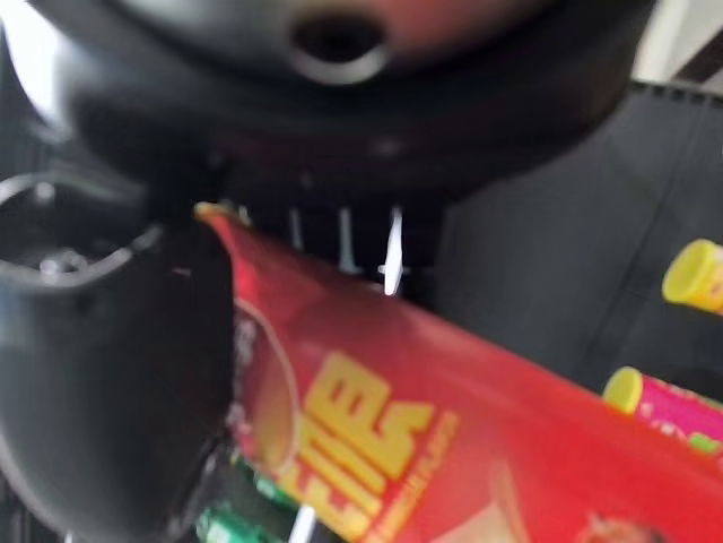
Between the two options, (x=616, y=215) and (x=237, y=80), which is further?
(x=616, y=215)

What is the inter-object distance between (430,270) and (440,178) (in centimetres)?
5.1

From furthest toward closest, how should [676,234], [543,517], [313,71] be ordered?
[676,234], [543,517], [313,71]

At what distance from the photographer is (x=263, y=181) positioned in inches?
2.52

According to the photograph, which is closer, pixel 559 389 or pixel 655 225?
pixel 559 389

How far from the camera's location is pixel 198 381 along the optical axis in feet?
0.230

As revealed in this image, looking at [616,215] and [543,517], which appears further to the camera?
[616,215]

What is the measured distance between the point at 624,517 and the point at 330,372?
0.065 m

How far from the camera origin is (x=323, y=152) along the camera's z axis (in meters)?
0.054

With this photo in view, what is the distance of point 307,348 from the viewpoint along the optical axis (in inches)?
3.20

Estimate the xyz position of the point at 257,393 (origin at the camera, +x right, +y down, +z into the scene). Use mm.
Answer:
(-26, 27, 84)

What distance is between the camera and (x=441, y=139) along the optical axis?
0.178 ft

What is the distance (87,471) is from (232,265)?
0.151 feet

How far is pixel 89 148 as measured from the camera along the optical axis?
0.176ft

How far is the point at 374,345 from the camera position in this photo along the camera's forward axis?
0.266ft

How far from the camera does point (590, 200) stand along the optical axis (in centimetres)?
50.3

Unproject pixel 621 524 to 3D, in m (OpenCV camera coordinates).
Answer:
(0.051, 0.047, 0.066)

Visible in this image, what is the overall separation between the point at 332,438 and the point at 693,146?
0.616 meters

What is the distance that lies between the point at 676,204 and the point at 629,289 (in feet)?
0.413

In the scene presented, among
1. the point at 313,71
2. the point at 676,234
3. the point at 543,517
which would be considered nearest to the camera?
the point at 313,71

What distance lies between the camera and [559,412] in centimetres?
7.4

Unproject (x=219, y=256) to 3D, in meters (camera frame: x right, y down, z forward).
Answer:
(-0.028, -0.006, 0.068)

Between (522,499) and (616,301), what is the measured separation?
54.7 cm
